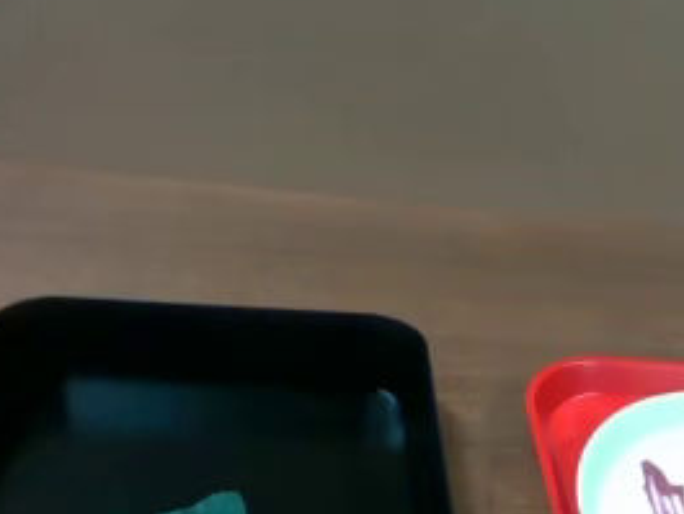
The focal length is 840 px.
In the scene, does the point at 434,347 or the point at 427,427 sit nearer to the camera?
the point at 427,427

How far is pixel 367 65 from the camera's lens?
1.892ft

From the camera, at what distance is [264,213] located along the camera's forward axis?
0.579 metres

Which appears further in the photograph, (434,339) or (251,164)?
(251,164)

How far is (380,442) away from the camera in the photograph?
370mm

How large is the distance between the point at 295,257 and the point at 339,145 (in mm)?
112

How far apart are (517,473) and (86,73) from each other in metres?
0.395

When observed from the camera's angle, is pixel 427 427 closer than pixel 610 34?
Yes

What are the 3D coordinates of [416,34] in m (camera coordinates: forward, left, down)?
(0.566, -0.052, -0.147)

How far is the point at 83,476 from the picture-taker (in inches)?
13.48

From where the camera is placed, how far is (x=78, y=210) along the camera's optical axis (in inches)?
21.98

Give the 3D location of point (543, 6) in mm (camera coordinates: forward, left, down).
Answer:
(553, -135, -167)

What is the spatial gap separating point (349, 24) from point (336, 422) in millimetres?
292

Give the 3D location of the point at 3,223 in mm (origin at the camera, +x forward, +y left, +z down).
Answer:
(532, 195, -19)

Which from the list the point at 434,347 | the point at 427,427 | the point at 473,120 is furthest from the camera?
the point at 473,120

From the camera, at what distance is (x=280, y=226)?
1.842 feet

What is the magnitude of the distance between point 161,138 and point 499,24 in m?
0.242

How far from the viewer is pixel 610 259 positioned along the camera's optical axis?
1.834 feet

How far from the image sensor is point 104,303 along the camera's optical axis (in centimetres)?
38.4

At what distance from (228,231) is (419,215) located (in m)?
0.135

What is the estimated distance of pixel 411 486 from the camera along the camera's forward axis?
1.127ft

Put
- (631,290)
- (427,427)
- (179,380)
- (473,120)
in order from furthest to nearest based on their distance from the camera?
(473,120) → (631,290) → (179,380) → (427,427)

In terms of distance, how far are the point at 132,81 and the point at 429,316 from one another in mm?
263
